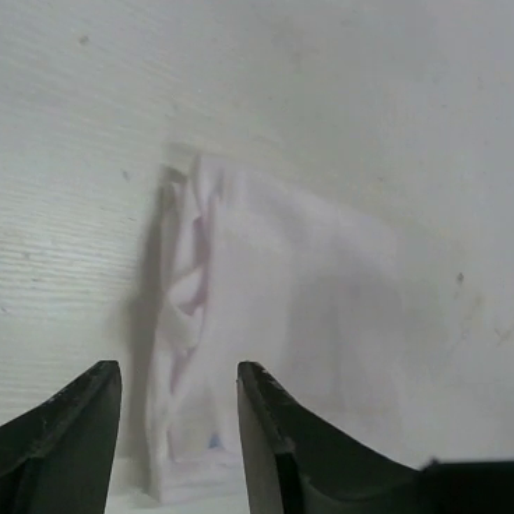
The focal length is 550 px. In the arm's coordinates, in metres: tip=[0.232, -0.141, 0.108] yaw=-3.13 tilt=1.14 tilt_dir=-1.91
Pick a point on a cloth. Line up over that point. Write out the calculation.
Cloth: pixel (280, 277)
Going straight down, the gripper lands at: (42, 380)
Gap right in the picture ≈ 0.138 m
Gap up in the picture ≈ 0.059 m
Picture right, in the arm's axes = (cos(yaw), sin(yaw)) = (cos(-3.13), sin(-3.13)) = (-1.000, -0.012)
Picture up, in the arm's axes = (-sin(yaw), cos(yaw)) = (0.012, -1.000)
Move = gap right * picture right + gap up * picture up = 0.138 * (-1.000, -0.012) + 0.059 * (0.012, -1.000) = (-0.137, -0.061) m
New position = tip + move = (0.232, -0.141) + (-0.137, -0.061) = (0.095, -0.202) m
Length of the move = sqrt((-0.137)^2 + (-0.061)^2) = 0.150 m
Already lined up (within 0.02 m)? 0.150 >= 0.02, so no
